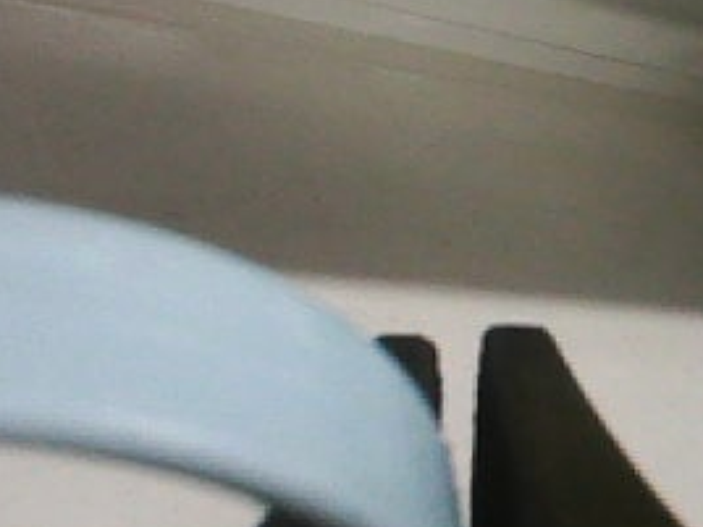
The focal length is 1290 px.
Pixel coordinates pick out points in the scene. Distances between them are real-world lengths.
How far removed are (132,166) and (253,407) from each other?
1.549 ft

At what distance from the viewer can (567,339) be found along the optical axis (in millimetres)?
572

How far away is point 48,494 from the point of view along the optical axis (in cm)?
41.4

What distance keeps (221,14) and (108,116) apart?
12.1 cm

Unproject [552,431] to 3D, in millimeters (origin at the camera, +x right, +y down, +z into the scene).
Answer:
(15, 12, 96)

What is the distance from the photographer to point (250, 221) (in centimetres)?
54.8

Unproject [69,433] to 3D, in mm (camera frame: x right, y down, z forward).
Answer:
(-16, 9, 76)

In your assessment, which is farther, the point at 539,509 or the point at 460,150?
the point at 460,150

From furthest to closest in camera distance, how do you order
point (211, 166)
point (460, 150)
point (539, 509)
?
point (460, 150) → point (211, 166) → point (539, 509)

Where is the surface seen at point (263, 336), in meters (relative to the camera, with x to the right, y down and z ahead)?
(-0.006, 0.005, 0.088)

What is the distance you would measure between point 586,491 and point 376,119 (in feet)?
1.836

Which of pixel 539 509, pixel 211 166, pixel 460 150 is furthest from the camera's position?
pixel 460 150

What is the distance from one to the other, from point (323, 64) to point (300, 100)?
0.131 ft

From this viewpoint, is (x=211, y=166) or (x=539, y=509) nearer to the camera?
(x=539, y=509)

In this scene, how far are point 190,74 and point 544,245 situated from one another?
18.6 cm

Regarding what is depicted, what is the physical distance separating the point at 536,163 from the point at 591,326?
0.386ft

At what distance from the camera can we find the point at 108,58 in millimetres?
592

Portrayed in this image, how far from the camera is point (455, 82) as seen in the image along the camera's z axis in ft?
2.296

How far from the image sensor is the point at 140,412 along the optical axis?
7.9cm

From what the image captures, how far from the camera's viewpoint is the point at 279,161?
586 millimetres

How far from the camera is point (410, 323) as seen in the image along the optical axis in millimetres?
539

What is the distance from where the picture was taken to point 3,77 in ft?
1.817

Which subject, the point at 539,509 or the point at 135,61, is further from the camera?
the point at 135,61
